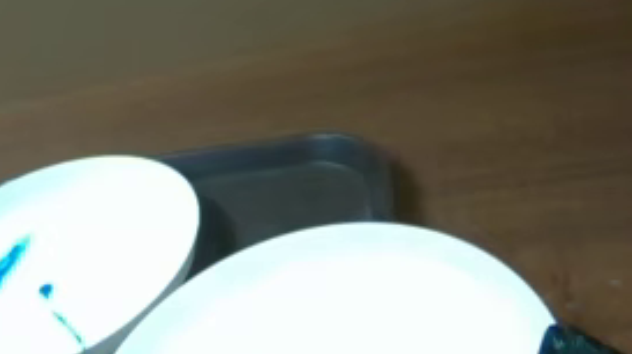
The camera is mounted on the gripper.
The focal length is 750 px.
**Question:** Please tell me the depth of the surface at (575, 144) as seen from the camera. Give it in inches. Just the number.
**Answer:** 16.9

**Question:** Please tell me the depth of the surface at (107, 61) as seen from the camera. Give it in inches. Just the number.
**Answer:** 24.4

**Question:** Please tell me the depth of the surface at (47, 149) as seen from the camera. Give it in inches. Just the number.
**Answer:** 21.6

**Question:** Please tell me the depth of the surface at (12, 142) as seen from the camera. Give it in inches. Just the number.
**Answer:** 22.4

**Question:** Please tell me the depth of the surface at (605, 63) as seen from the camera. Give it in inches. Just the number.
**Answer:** 19.3

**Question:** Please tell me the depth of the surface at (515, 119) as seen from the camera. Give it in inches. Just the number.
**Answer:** 18.1

